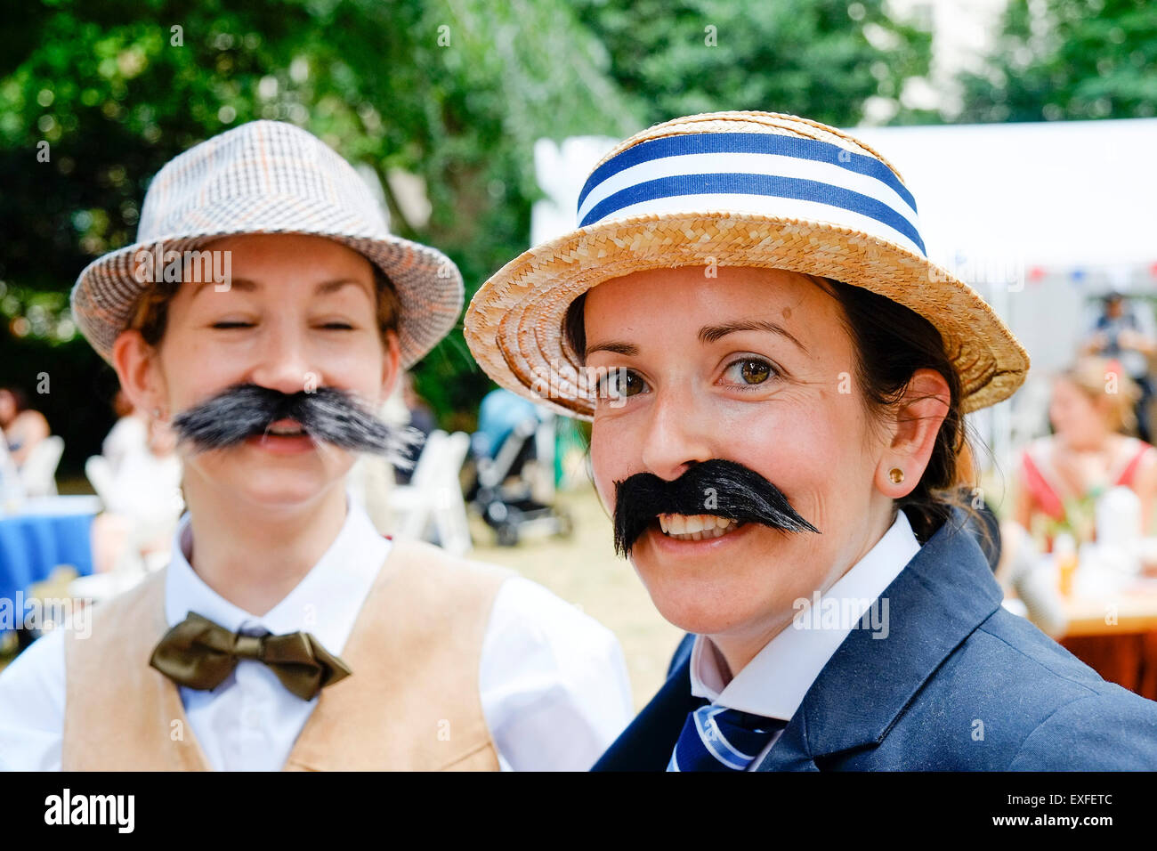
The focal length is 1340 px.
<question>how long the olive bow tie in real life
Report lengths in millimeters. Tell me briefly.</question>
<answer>The maximum extent of the olive bow tie is roughly 111 millimeters.</answer>
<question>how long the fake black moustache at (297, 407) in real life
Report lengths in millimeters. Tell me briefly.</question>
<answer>The longest visible dimension of the fake black moustache at (297, 407) is 135 millimeters.</answer>
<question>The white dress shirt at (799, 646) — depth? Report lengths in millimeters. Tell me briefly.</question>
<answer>The range from the camera to the white dress shirt at (799, 646) is 655 millimeters.</answer>
